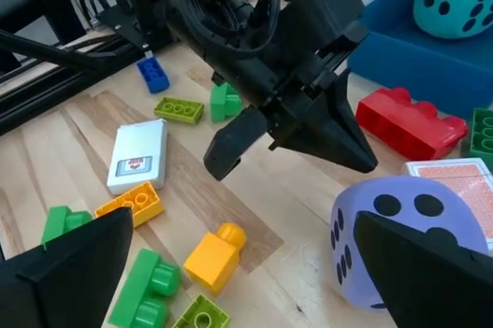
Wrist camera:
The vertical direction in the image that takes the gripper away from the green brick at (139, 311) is up.
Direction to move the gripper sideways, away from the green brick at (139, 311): right.
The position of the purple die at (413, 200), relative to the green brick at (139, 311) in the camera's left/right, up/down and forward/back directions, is 19.7 centimeters right, 9.2 centimeters up and 3.2 centimeters back.
